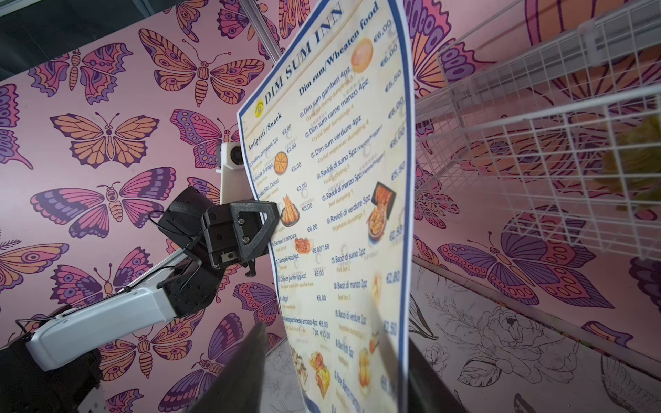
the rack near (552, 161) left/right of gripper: right
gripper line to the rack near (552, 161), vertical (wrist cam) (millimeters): 1 up
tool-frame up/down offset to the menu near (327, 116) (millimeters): 67 up
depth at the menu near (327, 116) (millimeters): 153
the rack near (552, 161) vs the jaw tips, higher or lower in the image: higher
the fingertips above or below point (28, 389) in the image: above
